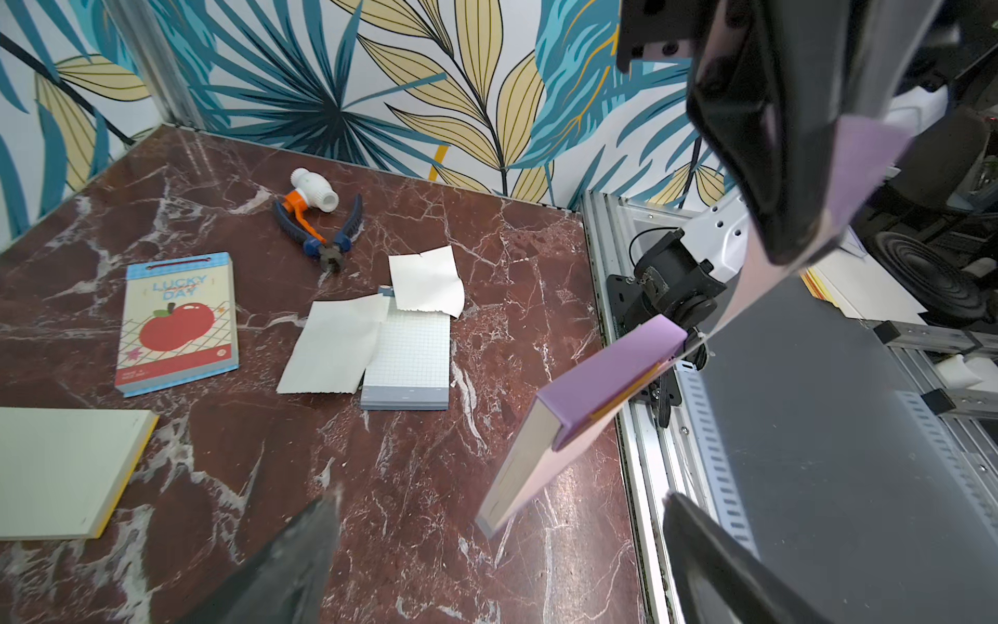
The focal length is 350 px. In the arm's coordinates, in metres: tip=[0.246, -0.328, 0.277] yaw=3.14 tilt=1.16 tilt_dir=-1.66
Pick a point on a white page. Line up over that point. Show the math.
White page: at (338, 341)
Going straight down, the gripper lands at: (437, 580)
Gap right in the picture ≈ -0.132 m
Gap up in the picture ≈ 0.201 m
Picture right, in the arm's axes = (cos(yaw), sin(yaw)) = (cos(3.14), sin(3.14)) = (-1.000, 0.002)
Picture up, in the arm's axes = (-sin(yaw), cos(yaw)) = (-0.002, -1.000)
Move = gap right * picture right + gap up * picture up = -0.132 * (-1.000, 0.002) + 0.201 * (-0.002, -1.000) = (0.132, -0.201) m
Target = tip + move = (0.246, -0.328) + (0.132, -0.201) = (0.378, -0.529) m
Length of the move = sqrt(0.132^2 + (-0.201)^2) = 0.240 m
Lined up before moving (within 0.02 m)? 0.240 >= 0.02, so no
